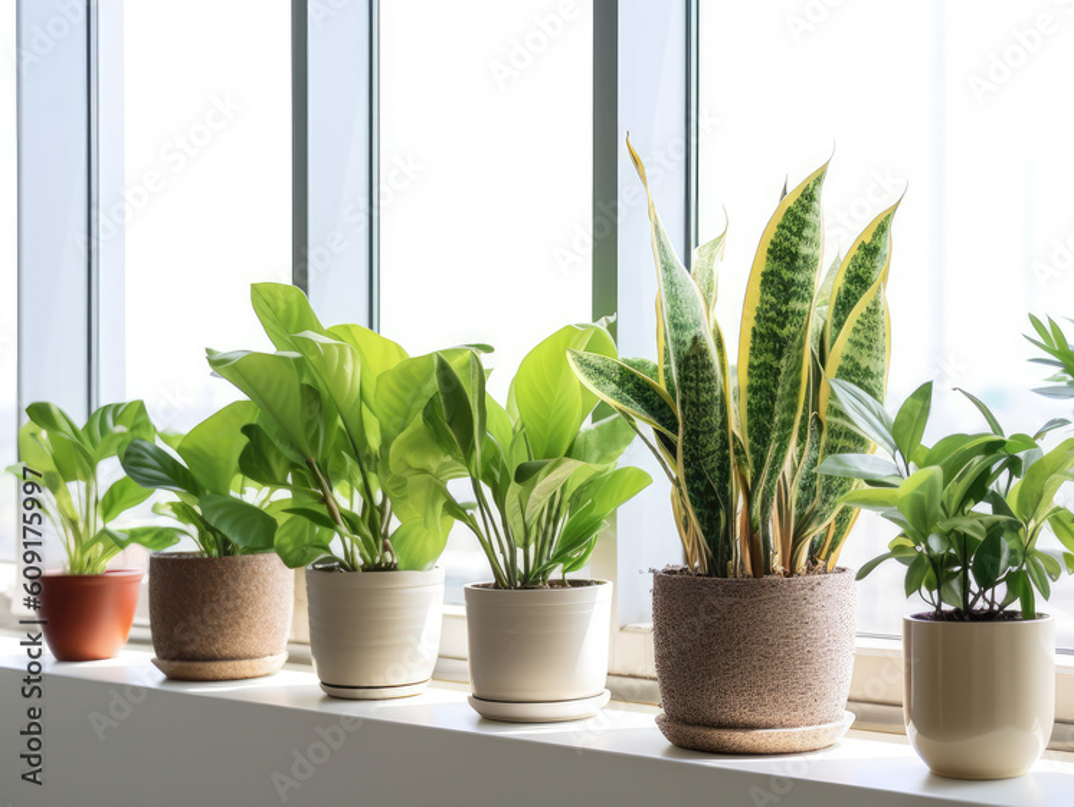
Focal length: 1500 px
Question: Work out how far the potted plant at (756, 477) is from the white ceramic pot at (979, 695). [m] Use a full sentence.
Answer: The direct distance between the potted plant at (756, 477) and the white ceramic pot at (979, 695) works out to 0.25 m.

Question: How far into the scene is the terracotta pot at (755, 660), counting from the camera (m)? Use a full sentence.
Answer: The terracotta pot at (755, 660) is at a depth of 1.21 m.

Question: Estimate the camera's range to the potted plant at (756, 477). [m] Use a full sentence.
Answer: The range from the camera to the potted plant at (756, 477) is 1.24 m.

Question: Estimate the distance from the camera to the white ceramic pot at (979, 695). [m] Use a full sentence.
Answer: The distance between the camera and the white ceramic pot at (979, 695) comes out to 1.14 m.

